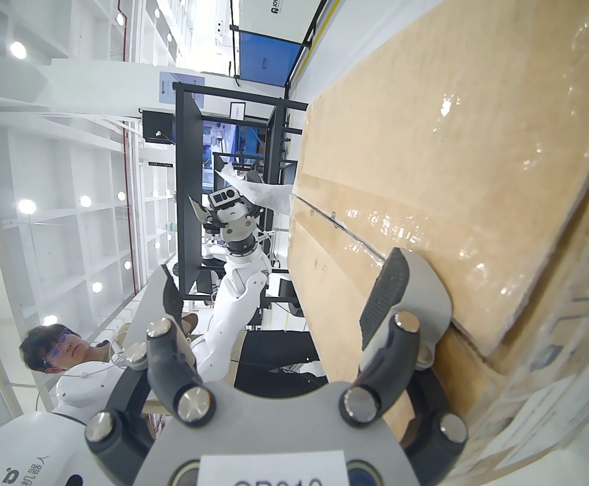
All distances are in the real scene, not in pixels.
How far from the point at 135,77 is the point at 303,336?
395.1 centimetres

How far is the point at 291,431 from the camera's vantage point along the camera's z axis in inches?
2.13

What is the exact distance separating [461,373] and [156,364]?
0.099m

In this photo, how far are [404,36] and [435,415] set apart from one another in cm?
18.0

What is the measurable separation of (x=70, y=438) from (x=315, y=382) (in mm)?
753

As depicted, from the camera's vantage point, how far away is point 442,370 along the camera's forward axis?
0.251 feet

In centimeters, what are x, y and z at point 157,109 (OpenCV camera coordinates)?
(-185.2, -188.5, 310.0)

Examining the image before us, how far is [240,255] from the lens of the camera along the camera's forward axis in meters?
0.463

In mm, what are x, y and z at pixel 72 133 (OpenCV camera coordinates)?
(-3579, -1815, 3512)

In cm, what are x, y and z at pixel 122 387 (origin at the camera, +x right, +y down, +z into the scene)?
(-5.2, 4.7, 6.8)

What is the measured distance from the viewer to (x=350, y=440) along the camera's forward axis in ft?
0.171

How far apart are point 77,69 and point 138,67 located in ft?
2.713

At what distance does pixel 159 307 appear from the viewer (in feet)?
0.286

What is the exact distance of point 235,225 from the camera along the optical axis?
40.8 cm

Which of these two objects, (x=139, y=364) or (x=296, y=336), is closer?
(x=139, y=364)

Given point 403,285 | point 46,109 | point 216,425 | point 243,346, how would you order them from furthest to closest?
point 46,109
point 243,346
point 403,285
point 216,425

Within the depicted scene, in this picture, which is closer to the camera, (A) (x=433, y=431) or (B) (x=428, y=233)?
(A) (x=433, y=431)

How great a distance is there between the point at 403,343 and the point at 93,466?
523mm

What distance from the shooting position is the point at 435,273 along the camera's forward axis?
81 mm

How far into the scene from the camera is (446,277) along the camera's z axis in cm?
7.7

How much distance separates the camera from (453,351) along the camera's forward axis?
2.88 inches

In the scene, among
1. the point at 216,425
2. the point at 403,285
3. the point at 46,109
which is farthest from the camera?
the point at 46,109

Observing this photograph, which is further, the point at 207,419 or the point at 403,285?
the point at 403,285
